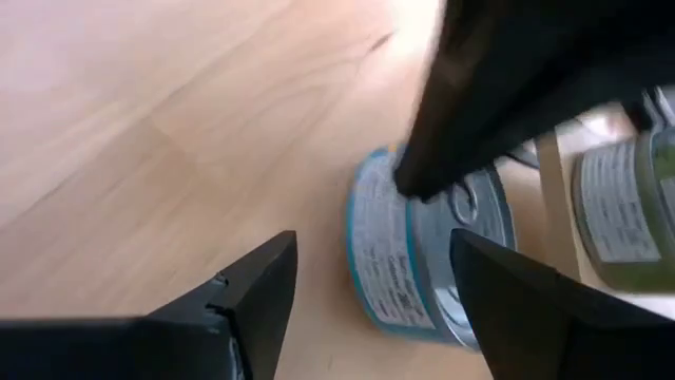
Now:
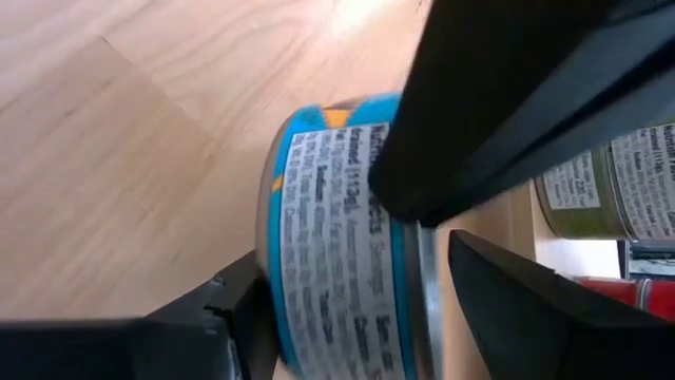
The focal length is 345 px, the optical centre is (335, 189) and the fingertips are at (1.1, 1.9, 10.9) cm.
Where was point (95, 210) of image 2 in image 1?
[131, 269]
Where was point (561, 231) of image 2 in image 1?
[619, 286]
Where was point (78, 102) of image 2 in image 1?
[121, 177]
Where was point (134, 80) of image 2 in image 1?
[170, 152]
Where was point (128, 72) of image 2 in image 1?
[165, 145]
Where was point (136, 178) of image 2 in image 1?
[168, 239]
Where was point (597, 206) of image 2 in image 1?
[656, 258]
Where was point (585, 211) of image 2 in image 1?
[644, 266]
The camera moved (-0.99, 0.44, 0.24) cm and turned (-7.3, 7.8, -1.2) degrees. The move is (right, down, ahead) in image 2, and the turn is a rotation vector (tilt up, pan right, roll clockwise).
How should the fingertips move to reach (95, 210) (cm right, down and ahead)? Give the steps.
In image 1: (131, 269)
Lens distortion: small
Without the rotation = (131, 269) rotated by (7.3, -7.8, 1.2) degrees = (66, 224)
Shift in x = 66 − 95 = -29 px
Pixels from centre = 66 − 335 = -269 px
Depth = (focal length × move right − pixels from centre × move ahead) ÷ shift = (345 × (-0.99) − (-269) × 0.24) ÷ (-29) = (-341.55 − (-64.56)) ÷ (-29) = -276.99 ÷ (-29) = 9.6 cm
Right of the camera = (x − centre x) × depth ÷ focal length = (95 − 335) × 9.6 ÷ 345 = -6.7 cm
Down from the camera = (y − centre y) × depth ÷ focal length = (210 − 189) × 9.6 ÷ 345 = 0.6 cm
From the fingertips = (right, down, depth) − fingertips = (-6.7, 0.6, 9.6) − (1.1, 1.9, 10.9) = (-7.8, -1.3, -1.3) cm
Between the fingers? no
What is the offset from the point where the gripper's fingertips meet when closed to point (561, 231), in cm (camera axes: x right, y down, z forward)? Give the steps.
In image 1: (619, 286)
Lens distortion: small
Without the rotation = (619, 286) rotated by (7.3, -7.8, 1.2) degrees = (540, 238)
Shift in x = 540 − 561 = -21 px
Pixels from centre = 540 − 335 = 205 px
Depth = (focal length × move right − pixels from centre × move ahead) ÷ shift = (345 × (-0.99) − 205 × 0.24) ÷ (-21) = (-341.55 − 49.2) ÷ (-21) = -390.75 ÷ (-21) = 18.6 cm
Right of the camera = (x − centre x) × depth ÷ focal length = (561 − 335) × 18.6 ÷ 345 = 12.2 cm
Down from the camera = (y − centre y) × depth ÷ focal length = (231 − 189) × 18.6 ÷ 345 = 2.3 cm
From the fingertips = (right, down, depth) − fingertips = (12.2, 2.3, 18.6) − (1.1, 1.9, 10.9) = (11.1, 0.4, 7.7) cm
Between the fingers? no
